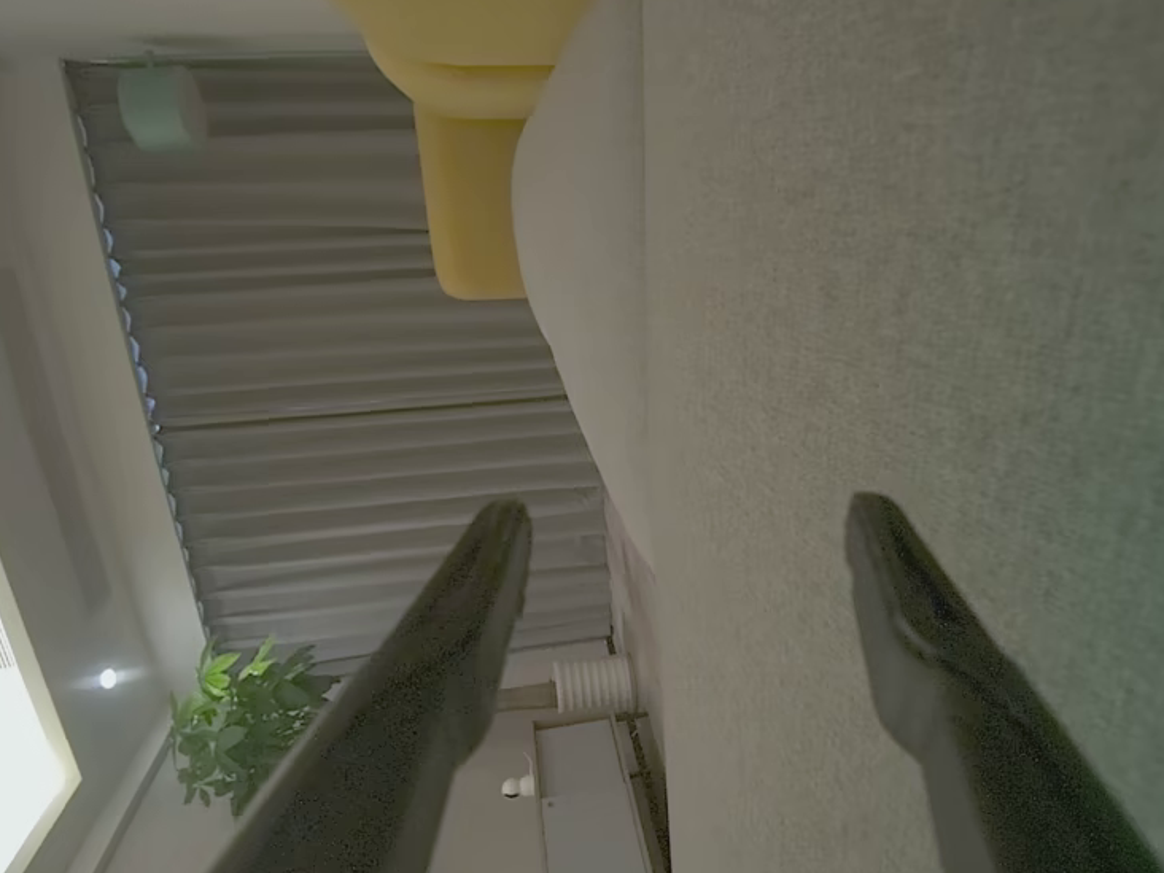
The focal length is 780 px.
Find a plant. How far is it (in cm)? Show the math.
Position in the image: (239, 721)
Edge pixels: (183, 791), (279, 655)
Apparent size = √((279 − 183)² + (791 − 655)²) = 166 px
Physical size ≈ 65.2 cm
Distance = focal length × physical size ÷ apparent size = 780 × 65.2 ÷ 166 = 306.4 cm
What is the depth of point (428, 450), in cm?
388.2
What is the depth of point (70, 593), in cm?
325.3
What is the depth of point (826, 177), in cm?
17.4
